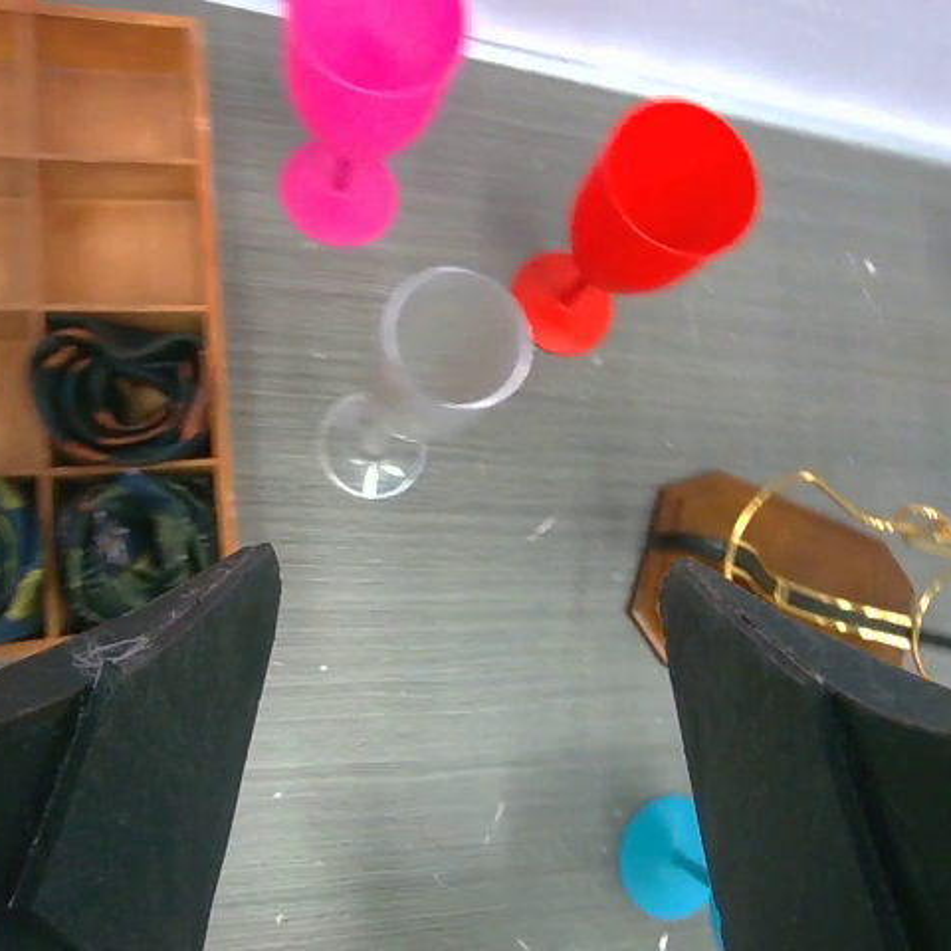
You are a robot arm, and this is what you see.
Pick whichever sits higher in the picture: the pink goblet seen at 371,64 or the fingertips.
The pink goblet seen at 371,64.

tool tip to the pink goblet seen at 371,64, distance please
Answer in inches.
14.1 in.

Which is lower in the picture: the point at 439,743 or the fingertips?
The point at 439,743.

